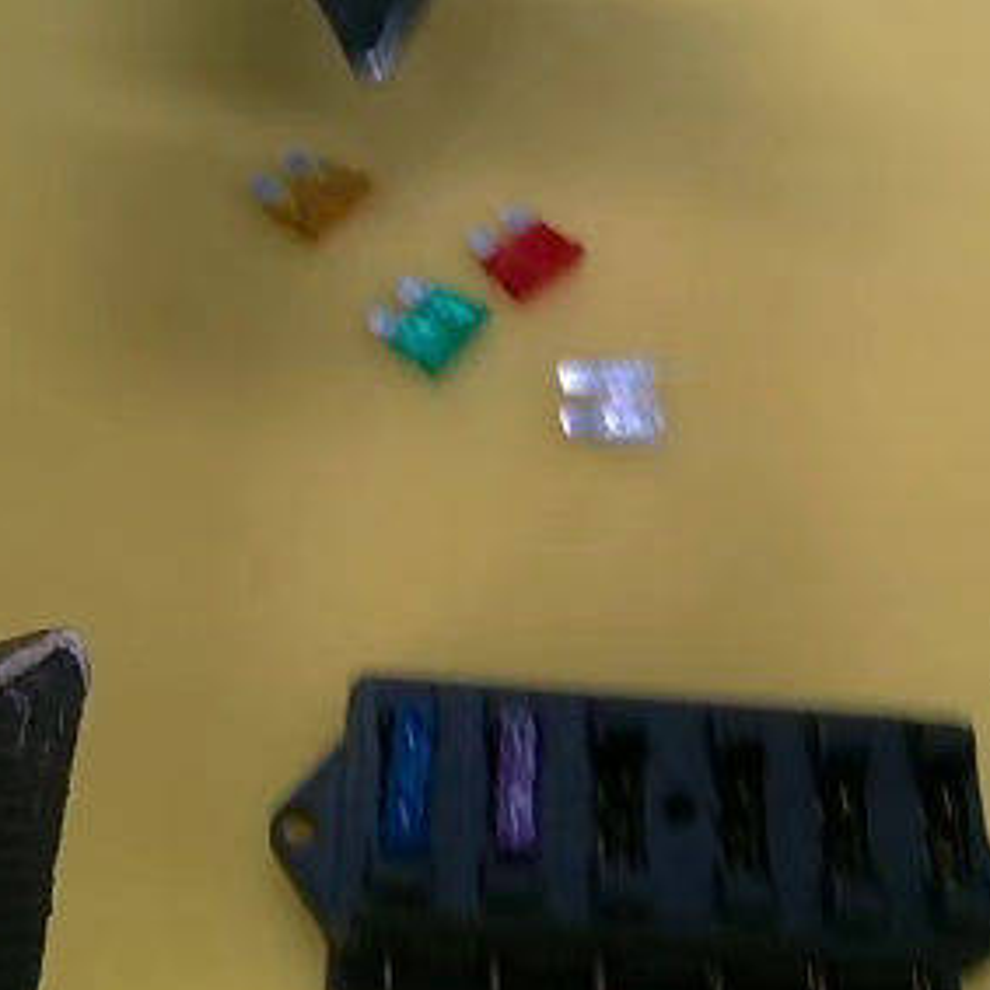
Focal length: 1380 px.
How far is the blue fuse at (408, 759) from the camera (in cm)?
19.3
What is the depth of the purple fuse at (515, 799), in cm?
19.3
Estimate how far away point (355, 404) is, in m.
0.25
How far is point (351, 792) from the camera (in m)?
0.19
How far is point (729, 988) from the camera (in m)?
0.19
